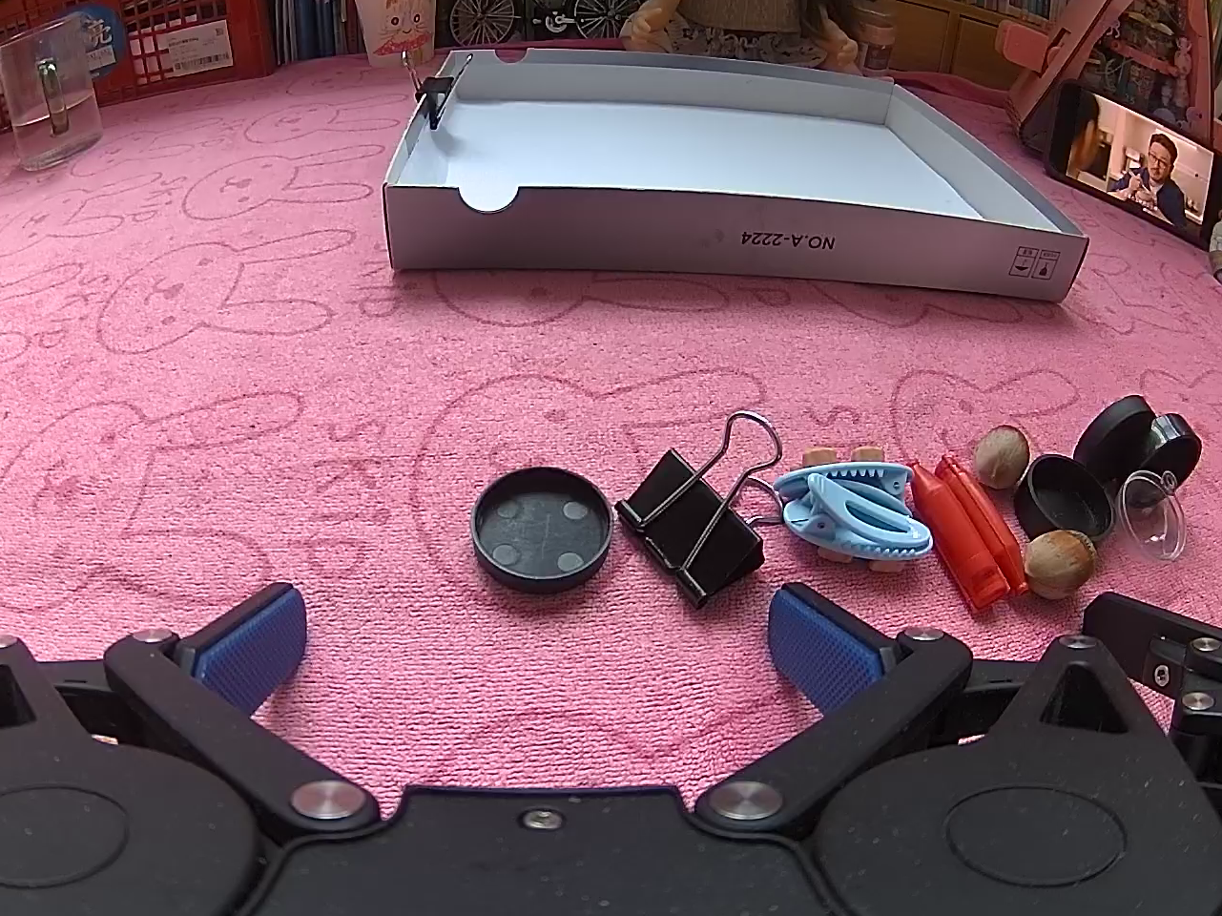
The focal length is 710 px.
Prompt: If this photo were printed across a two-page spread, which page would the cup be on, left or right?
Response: left

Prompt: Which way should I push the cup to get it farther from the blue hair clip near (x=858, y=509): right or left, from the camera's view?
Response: left

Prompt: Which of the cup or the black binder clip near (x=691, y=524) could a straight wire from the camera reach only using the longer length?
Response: the cup

